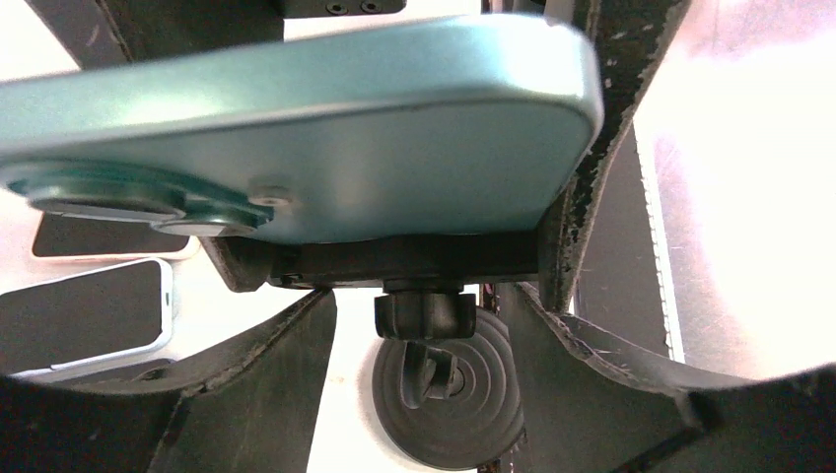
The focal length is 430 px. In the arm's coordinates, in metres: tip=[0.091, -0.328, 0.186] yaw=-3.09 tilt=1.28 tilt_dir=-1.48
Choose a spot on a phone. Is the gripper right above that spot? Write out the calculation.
Phone: at (88, 317)
Going straight down, the gripper lands at: (414, 287)
Error right in the picture ≈ -0.281 m
Error up in the picture ≈ 0.030 m, ignoring height (the point only appears below the landing spot because of the viewpoint)
Picture right, in the arm's axes = (cos(yaw), sin(yaw)) = (cos(-3.09), sin(-3.09)) = (-0.999, -0.052)
Picture up, in the arm's axes = (-sin(yaw), cos(yaw)) = (0.052, -0.999)
Move = error right × picture right + error up × picture up = -0.281 × (-0.999, -0.052) + 0.030 × (0.052, -0.999) = (0.282, -0.015) m
Target = tip + move = (0.091, -0.328) + (0.282, -0.015) = (0.373, -0.343) m
Length of the move = √(0.282² + (-0.015)²) = 0.282 m
Lined up (within 0.02 m)? 0.282 ≥ 0.02, so no
